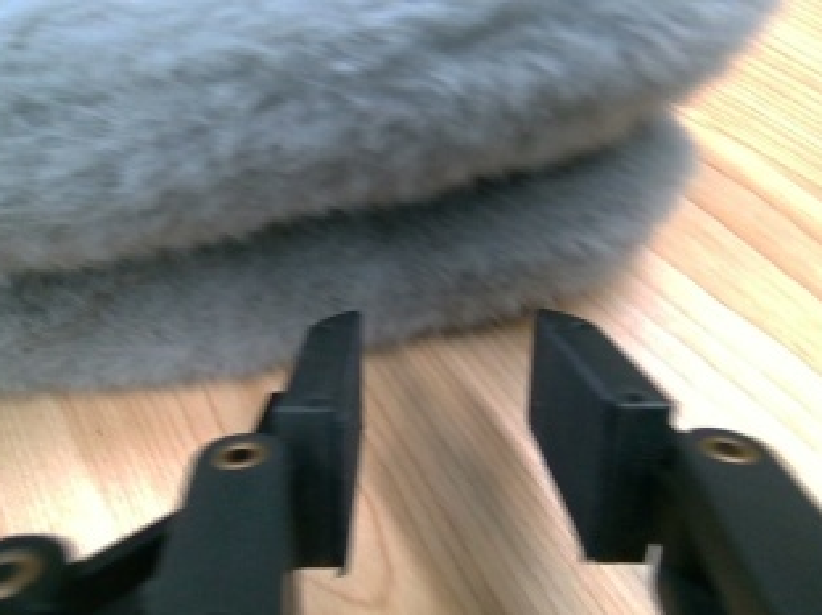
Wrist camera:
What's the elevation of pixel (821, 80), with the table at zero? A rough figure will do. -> It's 0 mm up.
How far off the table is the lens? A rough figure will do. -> It's 117 mm up.
